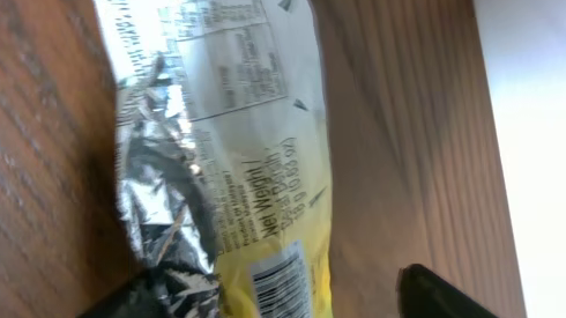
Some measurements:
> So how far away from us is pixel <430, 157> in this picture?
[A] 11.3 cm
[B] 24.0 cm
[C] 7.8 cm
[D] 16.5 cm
D
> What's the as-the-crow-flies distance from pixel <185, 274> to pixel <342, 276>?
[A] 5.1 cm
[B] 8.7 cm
B
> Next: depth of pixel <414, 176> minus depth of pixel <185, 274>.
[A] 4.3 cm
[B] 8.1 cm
B
